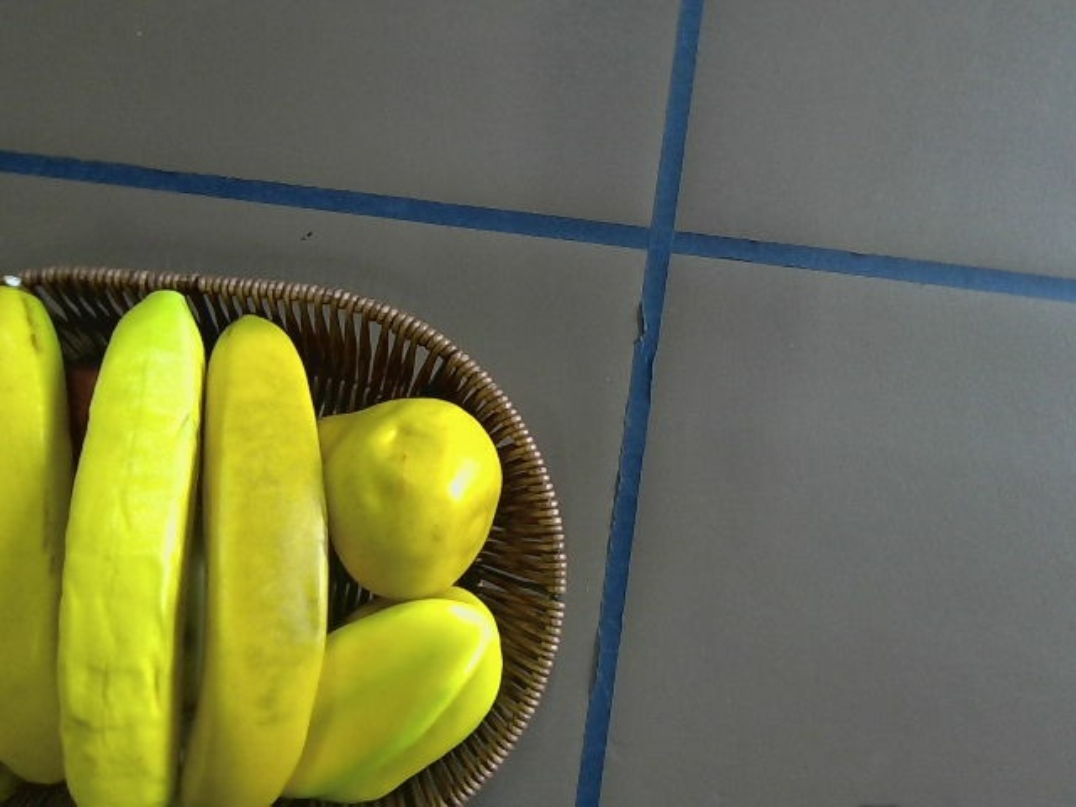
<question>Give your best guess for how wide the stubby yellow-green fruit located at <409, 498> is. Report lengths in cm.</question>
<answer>roughly 6 centimeters</answer>
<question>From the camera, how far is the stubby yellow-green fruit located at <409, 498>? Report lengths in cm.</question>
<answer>Close to 27 centimeters.</answer>
